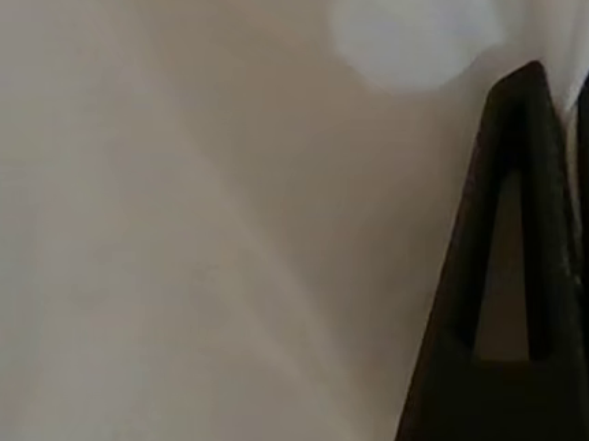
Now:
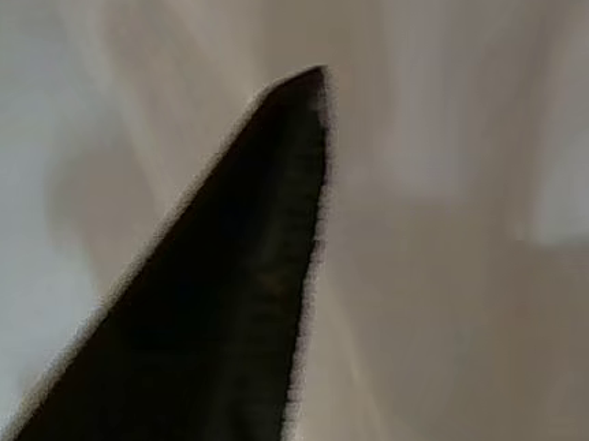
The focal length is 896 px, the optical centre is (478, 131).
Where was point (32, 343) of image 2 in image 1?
out of view
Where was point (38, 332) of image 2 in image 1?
out of view
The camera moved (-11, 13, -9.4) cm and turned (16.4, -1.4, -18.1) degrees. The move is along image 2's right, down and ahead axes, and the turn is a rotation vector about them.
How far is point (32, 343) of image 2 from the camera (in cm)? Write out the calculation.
Same point in image 1: out of view, so can't triangulate
Estimated depth ≈ 27.9 cm
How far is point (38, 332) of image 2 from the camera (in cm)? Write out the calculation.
Same point in image 1: out of view, so can't triangulate
Estimated depth ≈ 27.9 cm
